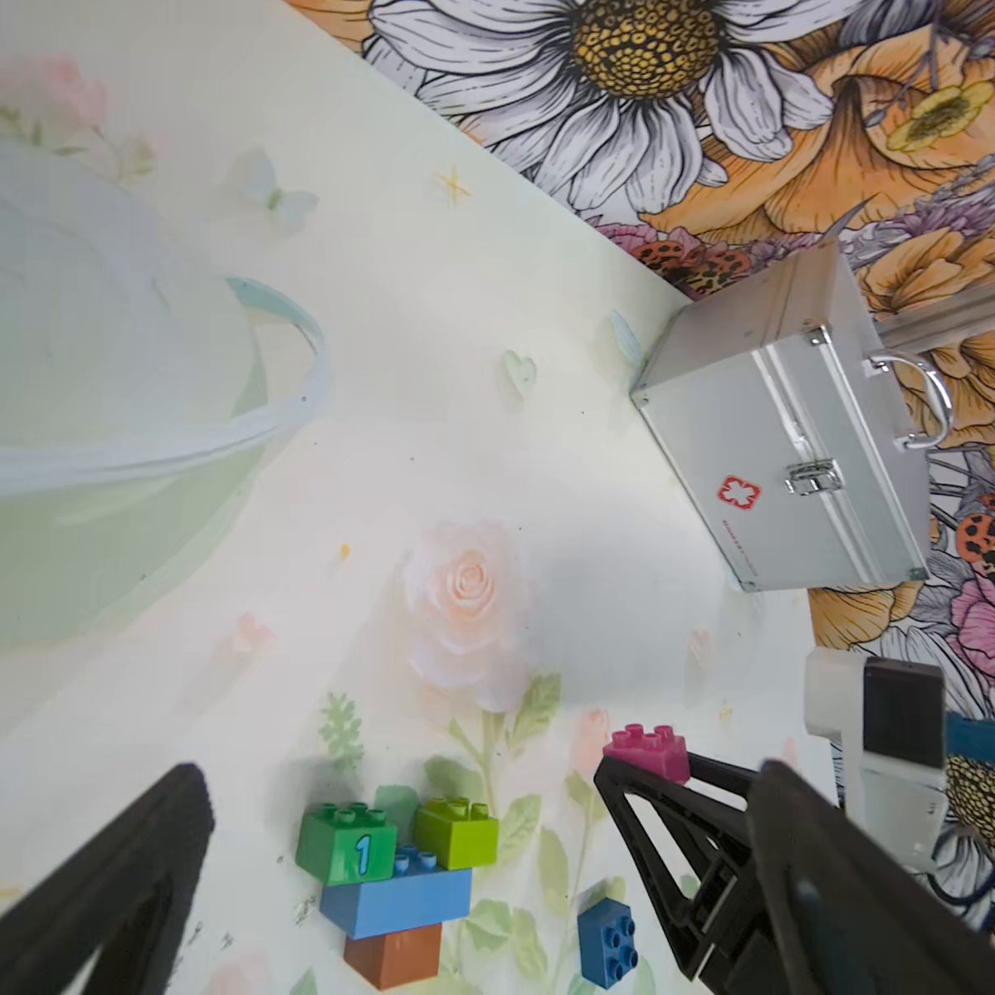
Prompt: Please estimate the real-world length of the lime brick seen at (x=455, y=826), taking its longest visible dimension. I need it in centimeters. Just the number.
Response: 4.4

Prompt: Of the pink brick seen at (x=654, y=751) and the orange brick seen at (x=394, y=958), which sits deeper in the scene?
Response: pink brick

